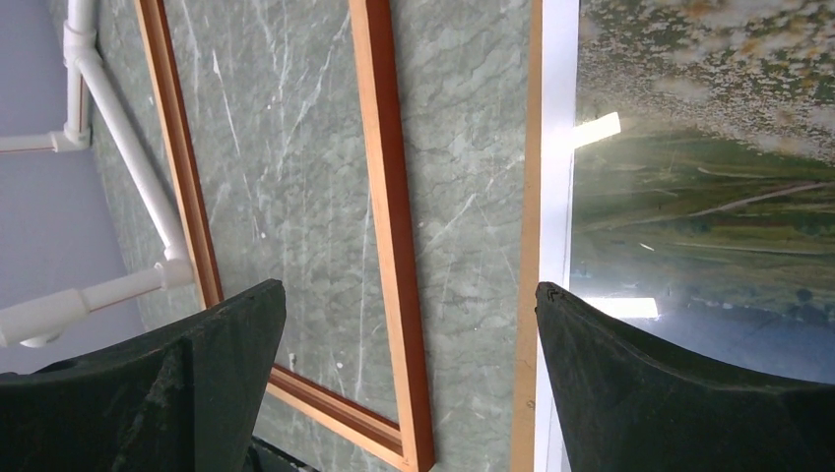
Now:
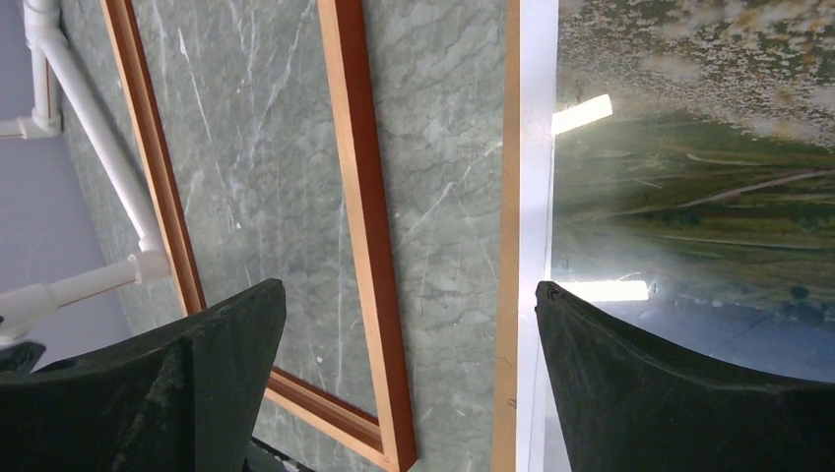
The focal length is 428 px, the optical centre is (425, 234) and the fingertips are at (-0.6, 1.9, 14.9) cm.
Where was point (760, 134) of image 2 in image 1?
[764, 149]
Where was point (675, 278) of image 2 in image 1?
[688, 282]
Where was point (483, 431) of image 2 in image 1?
[502, 433]
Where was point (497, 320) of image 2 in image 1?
[517, 324]
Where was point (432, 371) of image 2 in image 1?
[452, 374]
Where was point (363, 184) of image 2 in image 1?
[390, 193]
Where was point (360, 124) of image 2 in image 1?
[389, 138]
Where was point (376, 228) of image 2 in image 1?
[400, 235]
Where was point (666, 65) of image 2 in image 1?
[677, 87]
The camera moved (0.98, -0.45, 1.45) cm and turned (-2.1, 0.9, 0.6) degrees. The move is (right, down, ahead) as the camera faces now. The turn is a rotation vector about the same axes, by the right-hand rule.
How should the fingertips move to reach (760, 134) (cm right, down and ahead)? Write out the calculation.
Same point in image 1: (764, 149)
Lens distortion: small
With the camera's turn undone = (764, 149) rotated by (2.1, -0.9, -0.6) degrees = (755, 130)
Shift in x = 755 - 760 = -5 px, too small to triangulate
Depth by eye: about 13.9 cm
Right of the camera = (x - centre x) * depth / focal length = (760 - 425) * 13.9 / 428 = 10.9 cm
Down from the camera = (y - centre y) * depth / focal length = (134 - 234) * 13.9 / 428 = -3.2 cm
Offset = (right, down, depth) - fingertips = (10.9, -3.2, 13.9) - (-0.6, 1.9, 14.9) = (11.5, -5.1, -1.0) cm
Would the fingertips close on that exact spot? no
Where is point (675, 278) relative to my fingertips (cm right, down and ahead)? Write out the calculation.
Same point in image 1: (688, 282)
Lens distortion: small
With the camera's turn undone = (688, 282) rotated by (2.1, -0.9, -0.6) degrees = (678, 263)
Shift in y = 263 - 278 = -15 px
Pixels from centre = 263 - 234 = 29 px
Depth = (focal length * move down - pixels from centre * move ahead) / shift = (428 * (-0.45) - 29 * 1.45) / (-15) = (-192.6 - 42.05) / (-15) = -234.65 / (-15) = 15.6 cm
Right of the camera: about 9.2 cm
Down from the camera: about 1.7 cm
Offset = (right, down, depth) - fingertips = (9.2, 1.7, 15.6) - (-0.6, 1.9, 14.9) = (9.8, -0.2, 0.7) cm
Would the fingertips close on that exact spot? no
